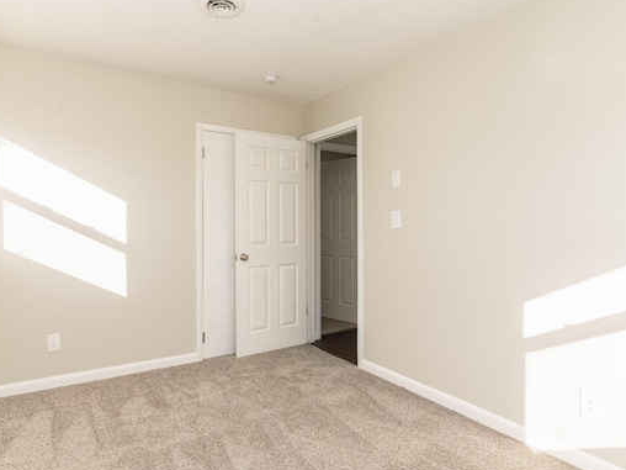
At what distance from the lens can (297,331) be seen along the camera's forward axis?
13.2 feet

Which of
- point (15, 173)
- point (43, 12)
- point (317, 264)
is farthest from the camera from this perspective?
point (317, 264)

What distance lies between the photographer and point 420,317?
2893 mm

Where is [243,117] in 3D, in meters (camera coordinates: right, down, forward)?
(-0.66, -1.10, 3.78)

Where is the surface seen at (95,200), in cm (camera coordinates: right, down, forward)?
(-167, -26, 303)

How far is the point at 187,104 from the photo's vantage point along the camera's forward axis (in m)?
3.46

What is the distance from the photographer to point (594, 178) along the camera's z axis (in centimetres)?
199

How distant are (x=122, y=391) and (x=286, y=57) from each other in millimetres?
2701

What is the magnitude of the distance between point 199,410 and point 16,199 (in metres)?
1.93

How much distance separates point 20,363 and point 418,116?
3.31 meters

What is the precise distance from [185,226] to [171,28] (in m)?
1.56

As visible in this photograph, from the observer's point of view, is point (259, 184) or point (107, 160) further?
point (259, 184)

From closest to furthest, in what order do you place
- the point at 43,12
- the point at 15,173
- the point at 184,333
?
the point at 43,12 < the point at 15,173 < the point at 184,333

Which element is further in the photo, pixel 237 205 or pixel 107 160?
pixel 237 205

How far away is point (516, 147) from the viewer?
7.57ft

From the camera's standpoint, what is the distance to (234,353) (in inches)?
147

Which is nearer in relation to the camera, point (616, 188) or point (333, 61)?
point (616, 188)

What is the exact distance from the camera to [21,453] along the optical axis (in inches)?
80.1

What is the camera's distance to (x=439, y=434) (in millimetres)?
2308

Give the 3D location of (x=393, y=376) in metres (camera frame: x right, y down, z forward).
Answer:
(0.61, 1.08, 3.09)

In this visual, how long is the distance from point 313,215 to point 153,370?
2075mm

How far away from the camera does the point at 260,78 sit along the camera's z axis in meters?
3.37

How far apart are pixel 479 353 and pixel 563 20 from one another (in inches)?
74.1
